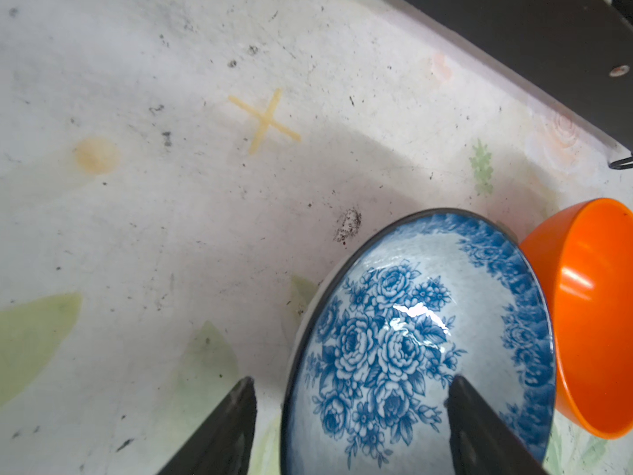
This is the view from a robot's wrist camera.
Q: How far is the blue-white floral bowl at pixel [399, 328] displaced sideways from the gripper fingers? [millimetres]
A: That's 21 millimetres right.
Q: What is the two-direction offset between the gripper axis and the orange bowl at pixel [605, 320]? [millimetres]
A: You'd move 160 millimetres right and 47 millimetres down.
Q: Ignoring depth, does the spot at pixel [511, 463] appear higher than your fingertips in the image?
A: Nope.
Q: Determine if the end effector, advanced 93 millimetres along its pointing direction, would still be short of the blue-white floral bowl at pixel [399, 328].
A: nope
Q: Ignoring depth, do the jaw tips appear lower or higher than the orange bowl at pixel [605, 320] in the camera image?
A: In the camera image, the jaw tips appear lower than the orange bowl at pixel [605, 320].
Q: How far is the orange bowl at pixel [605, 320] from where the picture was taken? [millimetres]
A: Roughly 190 millimetres from the viewpoint.
